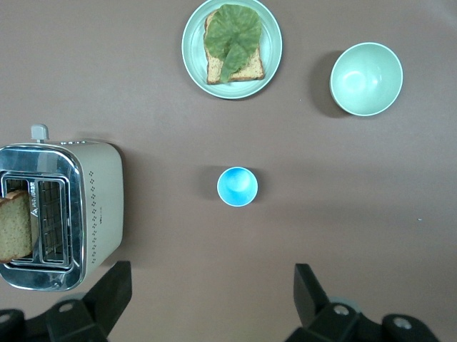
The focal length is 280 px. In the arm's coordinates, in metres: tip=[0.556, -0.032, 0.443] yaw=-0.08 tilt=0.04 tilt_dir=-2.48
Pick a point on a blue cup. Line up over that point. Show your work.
Blue cup: at (237, 183)
Where the gripper would land: (231, 179)
Gap right in the image: about 0.013 m
Gap up in the image: about -0.008 m
Image right, in the arm's axes = (cos(yaw), sin(yaw)) = (cos(-0.08), sin(-0.08)) = (0.997, -0.080)
Image up, in the arm's axes = (-sin(yaw), cos(yaw)) = (0.080, 0.997)
Move = gap right * image right + gap up * image up = 0.013 * (0.997, -0.080) + (-0.008) * (0.080, 0.997) = (0.012, -0.009) m
Target = tip + move = (0.556, -0.032) + (0.012, -0.009) = (0.568, -0.041) m
Length of the move = sqrt(0.012^2 + (-0.009)^2) = 0.015 m
Lined up before the move (within 0.02 m)? 0.015 < 0.02, so yes
